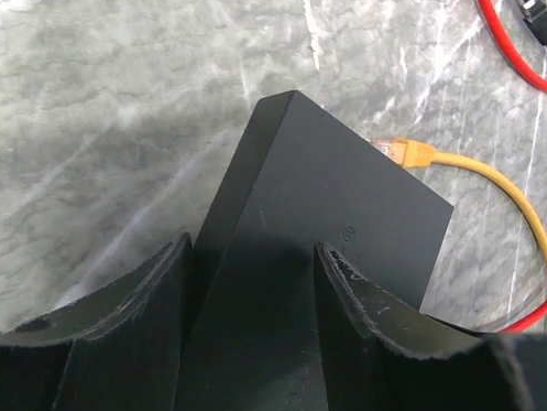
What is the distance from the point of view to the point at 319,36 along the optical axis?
18.1 cm

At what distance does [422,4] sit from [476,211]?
0.383 feet

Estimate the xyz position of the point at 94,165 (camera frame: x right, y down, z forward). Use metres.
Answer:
(-0.058, -0.013, 0.138)

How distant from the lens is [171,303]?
0.370 feet

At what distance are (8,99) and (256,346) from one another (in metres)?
0.11

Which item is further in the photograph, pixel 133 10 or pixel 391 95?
pixel 391 95

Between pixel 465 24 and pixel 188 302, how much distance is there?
207 mm

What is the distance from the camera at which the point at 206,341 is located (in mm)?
133

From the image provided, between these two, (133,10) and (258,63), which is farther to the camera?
(258,63)

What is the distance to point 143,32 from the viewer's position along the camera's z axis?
0.469 feet

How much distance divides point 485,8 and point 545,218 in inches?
5.74

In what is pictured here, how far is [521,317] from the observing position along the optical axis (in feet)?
0.92

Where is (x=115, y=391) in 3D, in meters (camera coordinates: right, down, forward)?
(-0.027, 0.032, 0.074)

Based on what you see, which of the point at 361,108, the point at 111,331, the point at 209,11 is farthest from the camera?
the point at 361,108

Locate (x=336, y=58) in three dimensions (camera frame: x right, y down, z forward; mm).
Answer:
(27, -64, 186)

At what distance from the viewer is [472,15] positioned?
0.23 meters

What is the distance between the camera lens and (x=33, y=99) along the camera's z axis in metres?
0.13

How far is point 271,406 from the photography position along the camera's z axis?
0.493ft

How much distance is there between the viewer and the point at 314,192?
0.15 meters

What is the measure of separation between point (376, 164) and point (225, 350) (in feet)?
0.28

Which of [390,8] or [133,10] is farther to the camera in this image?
[390,8]

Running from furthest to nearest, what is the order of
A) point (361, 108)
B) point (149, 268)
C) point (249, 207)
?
point (361, 108) > point (249, 207) > point (149, 268)

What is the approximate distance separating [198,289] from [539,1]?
25.8 cm
